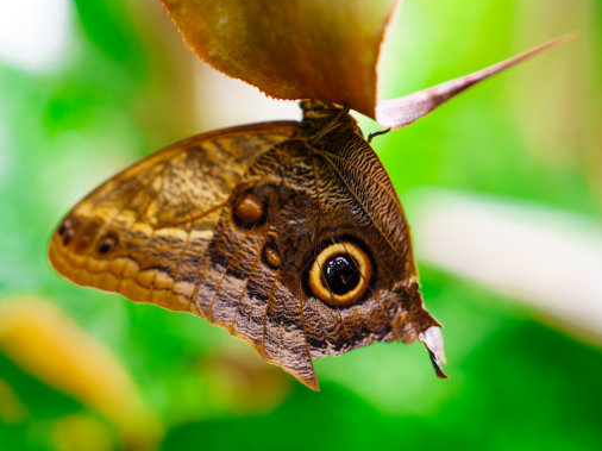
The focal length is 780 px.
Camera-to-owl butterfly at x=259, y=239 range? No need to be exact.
181 millimetres
